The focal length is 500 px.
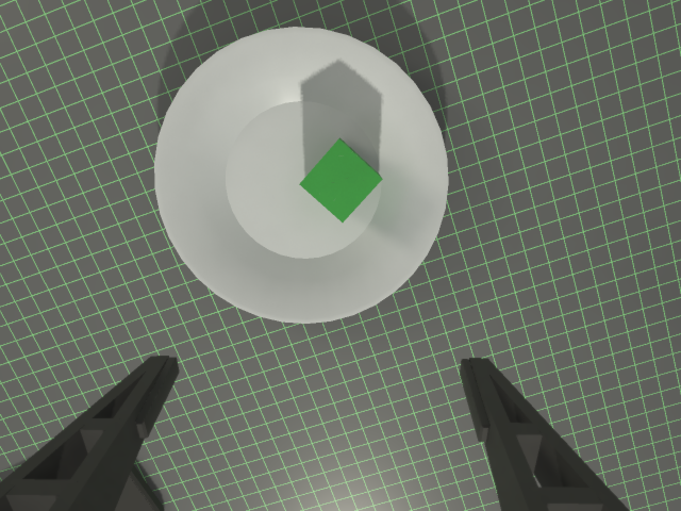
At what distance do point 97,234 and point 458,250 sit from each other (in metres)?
0.21

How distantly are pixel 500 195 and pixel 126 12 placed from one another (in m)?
0.22

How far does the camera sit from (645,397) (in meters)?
0.31

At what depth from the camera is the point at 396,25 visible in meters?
0.26

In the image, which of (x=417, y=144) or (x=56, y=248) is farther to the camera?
(x=56, y=248)

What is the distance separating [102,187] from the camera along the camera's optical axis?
0.926 feet

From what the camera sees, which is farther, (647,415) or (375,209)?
(647,415)

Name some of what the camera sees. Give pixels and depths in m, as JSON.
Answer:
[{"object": "block", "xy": [341, 180], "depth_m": 0.243}, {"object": "plate", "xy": [262, 158], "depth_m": 0.273}]

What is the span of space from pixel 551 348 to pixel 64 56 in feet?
1.05

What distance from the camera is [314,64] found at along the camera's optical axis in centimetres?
25.2

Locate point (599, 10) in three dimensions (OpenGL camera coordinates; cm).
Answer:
(13.2, 12.5, -25.6)

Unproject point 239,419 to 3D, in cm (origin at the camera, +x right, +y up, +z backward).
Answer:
(-6.4, -10.4, -31.6)

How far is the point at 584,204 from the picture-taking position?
0.28 metres

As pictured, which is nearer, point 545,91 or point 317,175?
point 317,175

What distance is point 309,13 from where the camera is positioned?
0.26 metres

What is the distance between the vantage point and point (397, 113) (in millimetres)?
257

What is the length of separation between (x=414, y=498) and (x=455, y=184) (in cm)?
20.6

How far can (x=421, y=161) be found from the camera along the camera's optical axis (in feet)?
0.86
